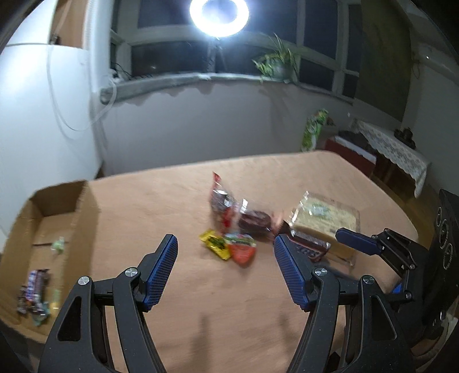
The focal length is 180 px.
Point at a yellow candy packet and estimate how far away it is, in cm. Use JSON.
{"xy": [214, 241], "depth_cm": 22.4}
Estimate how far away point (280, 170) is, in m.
0.397
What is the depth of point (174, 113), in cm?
67.4
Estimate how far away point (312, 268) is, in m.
0.077
